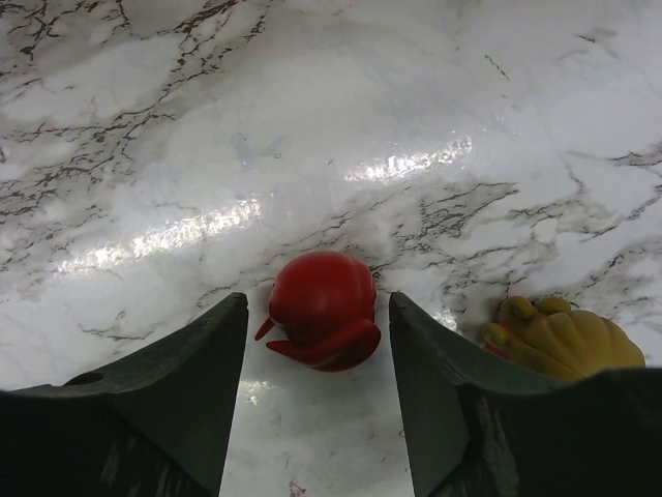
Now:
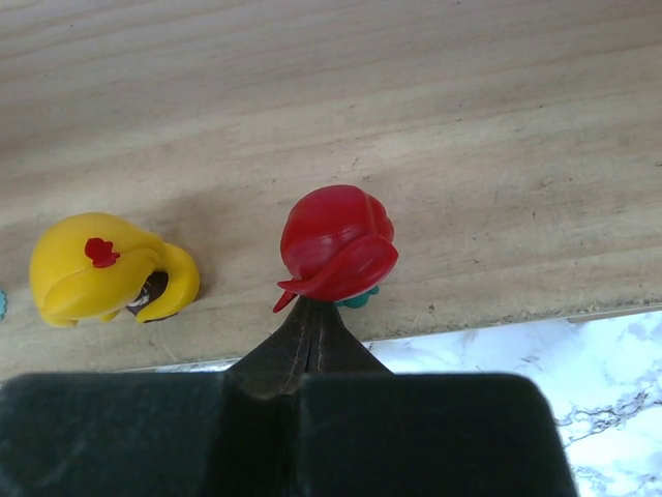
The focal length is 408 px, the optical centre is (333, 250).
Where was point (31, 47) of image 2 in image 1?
out of view
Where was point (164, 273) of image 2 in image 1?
out of view
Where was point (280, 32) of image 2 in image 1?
out of view
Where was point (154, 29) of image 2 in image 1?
out of view
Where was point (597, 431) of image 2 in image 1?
out of view
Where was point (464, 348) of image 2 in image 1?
[462, 18]
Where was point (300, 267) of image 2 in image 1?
moved
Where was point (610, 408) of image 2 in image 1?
out of view
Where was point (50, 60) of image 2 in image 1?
out of view
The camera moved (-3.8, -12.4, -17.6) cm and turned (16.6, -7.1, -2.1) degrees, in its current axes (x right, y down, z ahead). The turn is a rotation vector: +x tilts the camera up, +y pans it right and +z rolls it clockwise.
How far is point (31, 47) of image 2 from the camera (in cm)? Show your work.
Match in image 1: out of view, so can't triangulate
Depth ≈ 20.4 cm
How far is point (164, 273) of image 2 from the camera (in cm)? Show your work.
Match in image 1: out of view, so can't triangulate
Depth ≈ 14.9 cm
